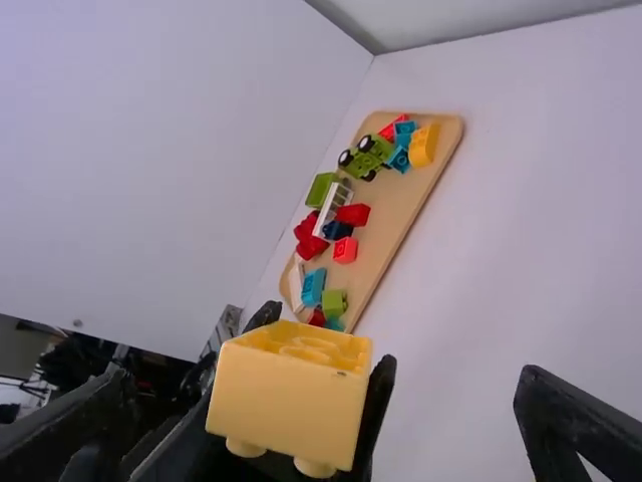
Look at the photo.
[request] how far to the yellow block located at [291, 382] from the fingertips
[centimeters] Format: JSON
[reply] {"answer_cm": 2}
